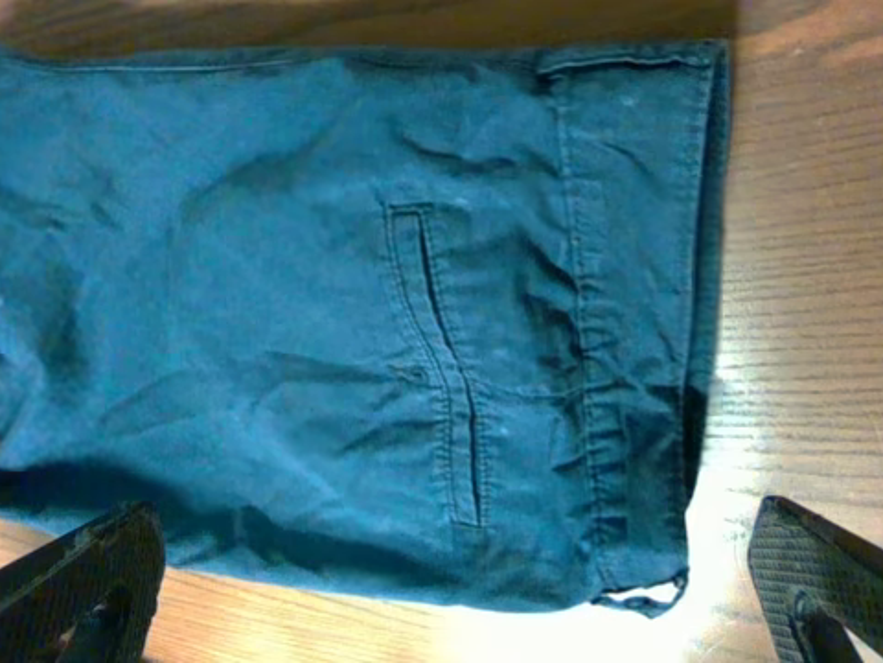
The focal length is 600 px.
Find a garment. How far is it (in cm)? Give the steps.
Pixel: (324, 273)
Opposite edges: (297, 584), (299, 50)
Apparent size = sqrt((299 - 297)^2 + (584 - 50)^2) = 534 px
Actual size: about 24.0 cm
Distance = focal length * actual size / apparent size = 600 * 24.0 / 534 = 27.0 cm
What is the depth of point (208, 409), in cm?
29.9
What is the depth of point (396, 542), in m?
0.275
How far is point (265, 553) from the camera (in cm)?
29.9
